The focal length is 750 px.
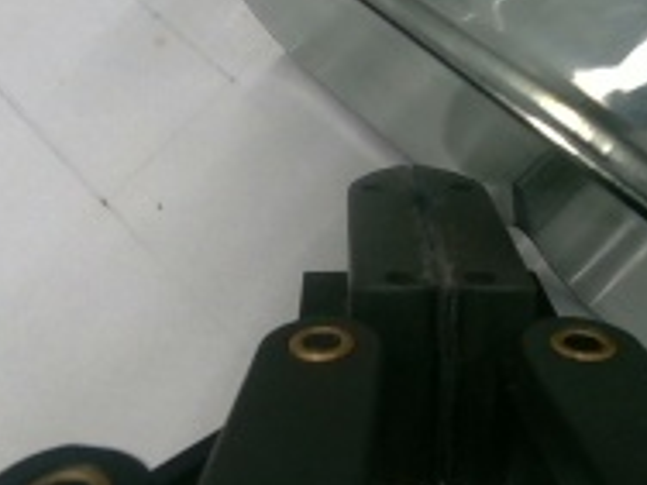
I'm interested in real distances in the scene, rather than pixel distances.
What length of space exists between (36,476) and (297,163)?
0.232 feet

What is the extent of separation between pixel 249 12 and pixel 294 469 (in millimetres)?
98

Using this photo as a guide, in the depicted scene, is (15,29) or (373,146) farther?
(15,29)

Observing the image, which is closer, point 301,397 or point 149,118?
point 301,397

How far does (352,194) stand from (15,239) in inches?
2.47

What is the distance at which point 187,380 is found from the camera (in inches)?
4.51

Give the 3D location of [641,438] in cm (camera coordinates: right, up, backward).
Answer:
(2.8, -1.7, -6.3)

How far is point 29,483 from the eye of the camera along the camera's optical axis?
0.206 ft

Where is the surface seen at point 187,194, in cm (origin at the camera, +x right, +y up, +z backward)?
(-2.2, 0.8, -12.6)

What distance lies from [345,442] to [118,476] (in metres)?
0.02

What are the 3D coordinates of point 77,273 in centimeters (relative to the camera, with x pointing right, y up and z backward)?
(-4.0, -0.5, -12.7)

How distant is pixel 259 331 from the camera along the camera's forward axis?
0.11m

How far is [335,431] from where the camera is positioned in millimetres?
64

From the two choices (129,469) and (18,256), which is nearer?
(129,469)

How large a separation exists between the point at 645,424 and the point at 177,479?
0.139 ft

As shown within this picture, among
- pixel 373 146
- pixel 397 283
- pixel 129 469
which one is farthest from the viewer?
pixel 373 146

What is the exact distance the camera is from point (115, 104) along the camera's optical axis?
13.7 cm

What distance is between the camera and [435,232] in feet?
0.31

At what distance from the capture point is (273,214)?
0.396 ft

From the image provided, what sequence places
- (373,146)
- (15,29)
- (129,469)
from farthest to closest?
(15,29)
(373,146)
(129,469)

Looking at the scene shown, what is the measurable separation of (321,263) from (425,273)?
3.1 cm

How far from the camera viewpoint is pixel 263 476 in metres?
0.06

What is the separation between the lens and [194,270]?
121mm
